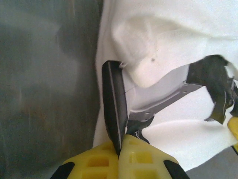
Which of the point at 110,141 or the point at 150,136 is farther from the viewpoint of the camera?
the point at 150,136

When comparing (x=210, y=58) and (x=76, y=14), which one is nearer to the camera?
(x=76, y=14)

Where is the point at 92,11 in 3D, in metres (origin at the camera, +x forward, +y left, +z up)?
(0.081, 0.014, 0.044)

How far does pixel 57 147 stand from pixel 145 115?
58mm

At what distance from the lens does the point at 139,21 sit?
0.077m

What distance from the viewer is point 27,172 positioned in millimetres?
77

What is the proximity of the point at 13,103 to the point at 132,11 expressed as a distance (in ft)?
0.236

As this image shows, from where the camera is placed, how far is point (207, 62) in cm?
12.4

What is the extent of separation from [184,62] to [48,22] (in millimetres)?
86

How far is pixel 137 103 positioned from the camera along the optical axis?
0.092m

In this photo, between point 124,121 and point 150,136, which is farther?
point 150,136

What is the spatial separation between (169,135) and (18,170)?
10.2cm

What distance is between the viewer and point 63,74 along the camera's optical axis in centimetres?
7.8

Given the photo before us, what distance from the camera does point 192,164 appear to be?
0.468 feet

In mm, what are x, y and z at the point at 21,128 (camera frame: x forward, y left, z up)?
(71, 47, -19)

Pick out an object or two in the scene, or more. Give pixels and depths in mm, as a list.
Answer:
- t-shirt [178,33]: 94 mm

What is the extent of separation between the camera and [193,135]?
0.136 meters

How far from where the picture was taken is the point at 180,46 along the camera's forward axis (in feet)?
0.318
